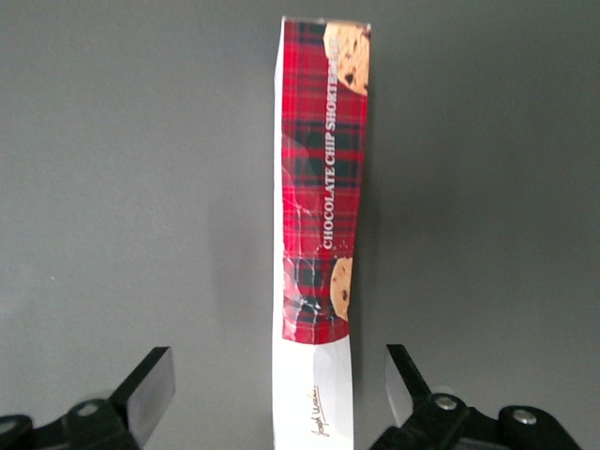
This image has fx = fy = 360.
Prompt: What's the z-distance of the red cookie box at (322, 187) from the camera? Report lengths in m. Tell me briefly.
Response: The red cookie box at (322, 187) is at a depth of 0.171 m.

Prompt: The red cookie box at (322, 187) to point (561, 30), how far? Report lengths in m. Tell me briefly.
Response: The distance of the red cookie box at (322, 187) from point (561, 30) is about 0.232 m.

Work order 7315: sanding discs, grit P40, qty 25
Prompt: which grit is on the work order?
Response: The work order lists grit P40.

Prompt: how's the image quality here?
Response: A bit soft and dim, but the large printed text is still readable.

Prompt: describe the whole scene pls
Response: A slim carton with a red and dark plaid print, cookie pictures and a white lower section lies on a bare grey surface. Two dark gripper fingers with visible screws come in from the bottom left and bottom right, one on each side of the carton.

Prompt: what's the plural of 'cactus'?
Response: Cacti or cactuses

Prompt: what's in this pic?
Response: A long, narrow chocolate chip shortbread box with a red tartan print sits on a plain grey surface, with two black gripper fingers at the bottom of the frame.

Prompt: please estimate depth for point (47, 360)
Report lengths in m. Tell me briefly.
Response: Seen from the camera, point (47, 360) lies at a depth of 0.239 m.

